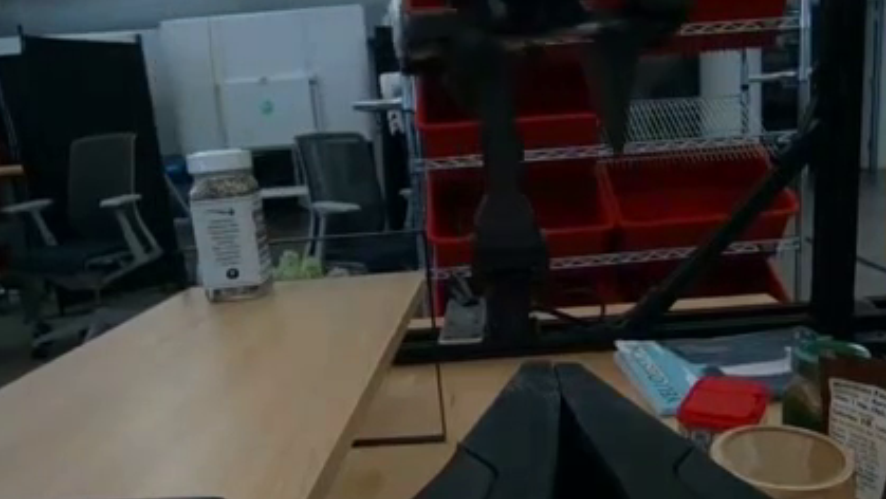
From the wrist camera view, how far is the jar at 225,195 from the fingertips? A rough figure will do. Approximately 17 inches.
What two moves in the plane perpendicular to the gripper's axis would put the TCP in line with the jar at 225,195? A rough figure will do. Left: 8 inches; down: 2 inches.
